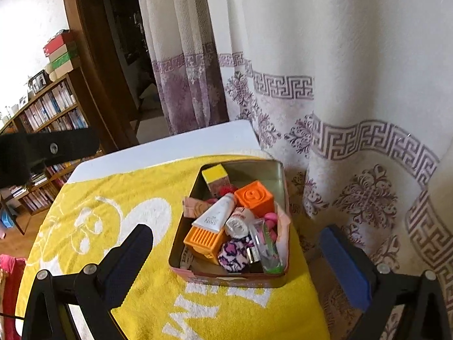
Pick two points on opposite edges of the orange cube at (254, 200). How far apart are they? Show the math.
True span: about 5.8 cm
Opposite edges: (241, 206), (271, 193)
Span in pixels = sqrt((271 - 241)^2 + (206 - 193)^2) = 33 px
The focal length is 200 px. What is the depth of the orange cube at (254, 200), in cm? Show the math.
Distance = focal length * true span / span in pixels = 200 * 5.8 / 33 = 35.2 cm
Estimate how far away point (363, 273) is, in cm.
6.1
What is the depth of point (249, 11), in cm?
29.7
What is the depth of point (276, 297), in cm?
25.0
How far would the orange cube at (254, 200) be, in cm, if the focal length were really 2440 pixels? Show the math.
Distance = focal length * true span / span in pixels = 2440 * 5.8 / 33 = 428.8 cm
